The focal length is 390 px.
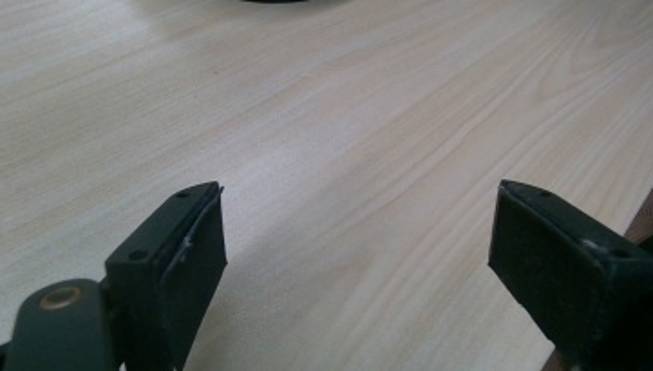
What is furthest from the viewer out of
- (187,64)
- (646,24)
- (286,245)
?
(646,24)

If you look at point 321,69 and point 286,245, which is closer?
point 286,245

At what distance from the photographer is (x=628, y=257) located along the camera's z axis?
0.065 m

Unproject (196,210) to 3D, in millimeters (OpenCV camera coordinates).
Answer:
(-28, 5, 84)

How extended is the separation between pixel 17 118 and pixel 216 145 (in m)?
0.067

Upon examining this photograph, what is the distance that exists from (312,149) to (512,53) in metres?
0.141

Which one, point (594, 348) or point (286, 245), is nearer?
point (594, 348)

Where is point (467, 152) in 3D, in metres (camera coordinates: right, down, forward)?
(0.064, -0.015, 0.180)

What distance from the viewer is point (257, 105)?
161 mm

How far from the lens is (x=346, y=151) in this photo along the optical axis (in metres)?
0.163

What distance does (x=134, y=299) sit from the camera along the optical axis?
2.56 inches

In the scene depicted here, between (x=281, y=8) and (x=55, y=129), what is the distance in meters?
0.112

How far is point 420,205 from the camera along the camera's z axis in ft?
0.529

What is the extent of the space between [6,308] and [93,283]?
69 mm

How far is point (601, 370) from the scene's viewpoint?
7.0 centimetres

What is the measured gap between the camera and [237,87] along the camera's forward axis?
0.162 meters

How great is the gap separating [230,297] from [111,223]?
0.150 feet

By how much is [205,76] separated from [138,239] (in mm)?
105

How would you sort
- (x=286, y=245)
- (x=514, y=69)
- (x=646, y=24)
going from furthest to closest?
(x=646, y=24), (x=514, y=69), (x=286, y=245)

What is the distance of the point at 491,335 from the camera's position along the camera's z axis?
0.145 meters

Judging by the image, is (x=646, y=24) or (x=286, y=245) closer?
(x=286, y=245)

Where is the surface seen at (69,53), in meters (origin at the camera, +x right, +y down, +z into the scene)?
(-0.099, -0.051, 0.147)

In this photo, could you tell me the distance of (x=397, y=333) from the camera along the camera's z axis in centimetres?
13.6
